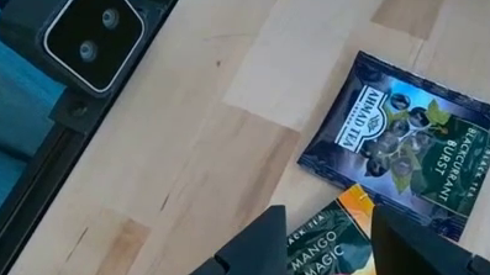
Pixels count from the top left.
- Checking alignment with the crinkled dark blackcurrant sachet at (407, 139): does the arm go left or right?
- Right
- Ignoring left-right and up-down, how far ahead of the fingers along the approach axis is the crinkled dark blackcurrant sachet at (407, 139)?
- Approximately 0.075 metres
